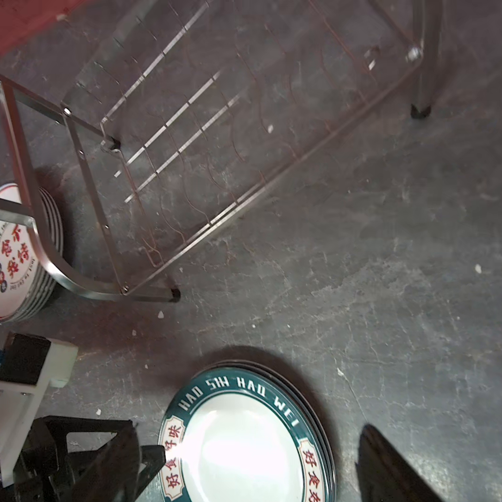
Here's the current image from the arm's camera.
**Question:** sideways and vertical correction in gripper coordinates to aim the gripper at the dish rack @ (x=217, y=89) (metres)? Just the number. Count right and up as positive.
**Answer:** [-0.036, 0.104]

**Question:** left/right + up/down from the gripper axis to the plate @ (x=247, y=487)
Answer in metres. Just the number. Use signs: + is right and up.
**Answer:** [0.003, -0.234]

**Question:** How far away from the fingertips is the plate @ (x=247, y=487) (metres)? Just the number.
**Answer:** 0.267

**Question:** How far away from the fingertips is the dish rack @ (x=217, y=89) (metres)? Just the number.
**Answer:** 0.385

